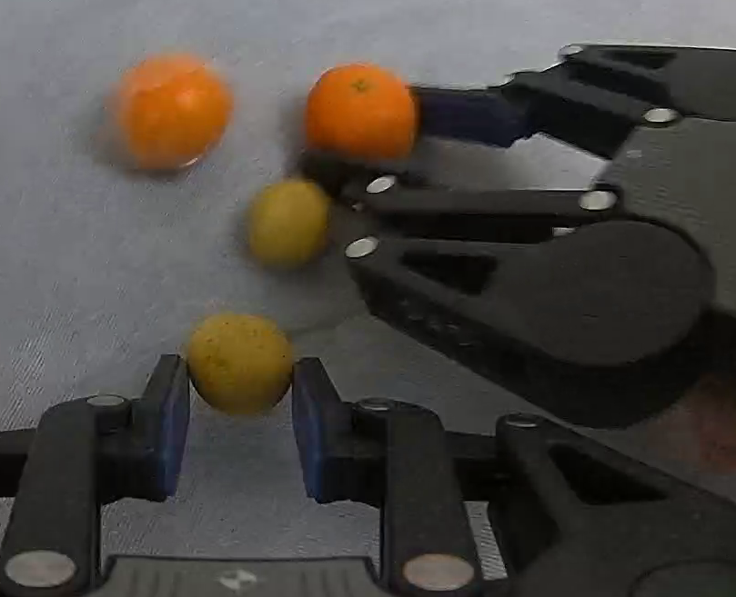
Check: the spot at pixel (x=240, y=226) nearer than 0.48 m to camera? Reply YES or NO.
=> YES
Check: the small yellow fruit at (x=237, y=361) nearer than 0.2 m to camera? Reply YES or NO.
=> YES
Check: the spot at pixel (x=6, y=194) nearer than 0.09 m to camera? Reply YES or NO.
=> NO
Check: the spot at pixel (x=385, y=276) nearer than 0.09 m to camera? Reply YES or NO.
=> NO
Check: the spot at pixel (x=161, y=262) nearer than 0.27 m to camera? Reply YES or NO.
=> YES
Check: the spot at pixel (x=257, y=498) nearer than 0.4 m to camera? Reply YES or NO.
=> YES
